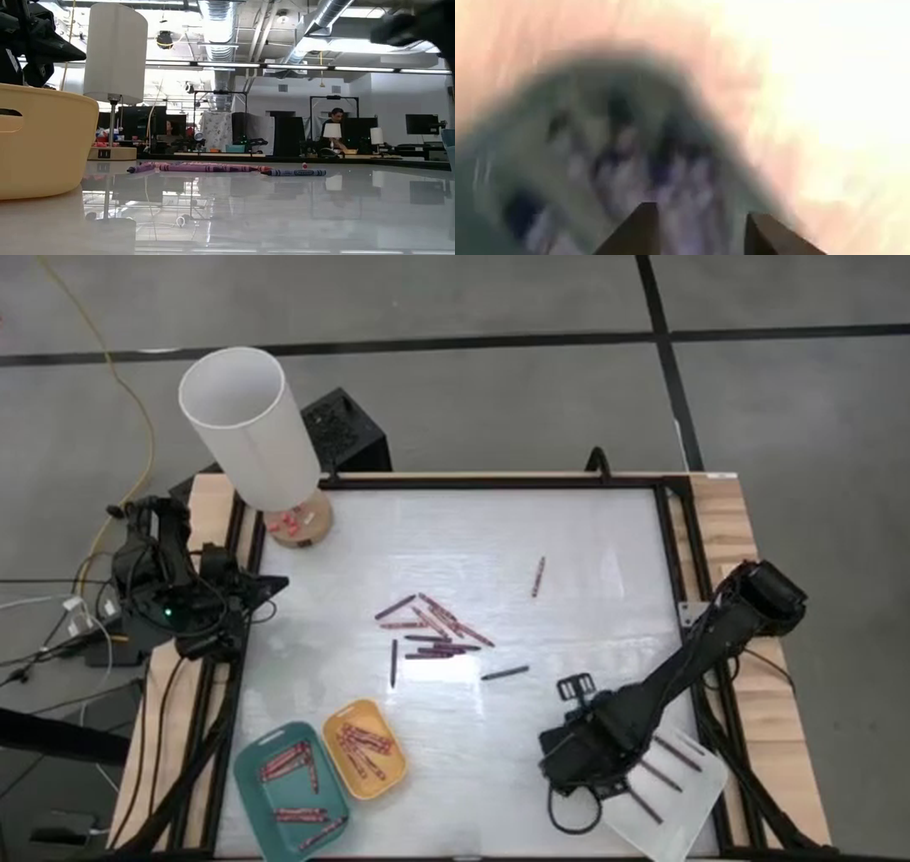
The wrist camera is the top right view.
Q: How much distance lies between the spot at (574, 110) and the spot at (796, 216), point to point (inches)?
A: About 3.7 inches
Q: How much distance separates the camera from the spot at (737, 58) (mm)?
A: About 164 millimetres
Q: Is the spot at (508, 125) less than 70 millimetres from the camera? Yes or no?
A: No
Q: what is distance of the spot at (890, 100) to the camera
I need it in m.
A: About 0.176 metres
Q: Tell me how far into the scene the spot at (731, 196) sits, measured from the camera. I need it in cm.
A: About 18.1 centimetres
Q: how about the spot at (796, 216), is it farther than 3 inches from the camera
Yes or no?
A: Yes
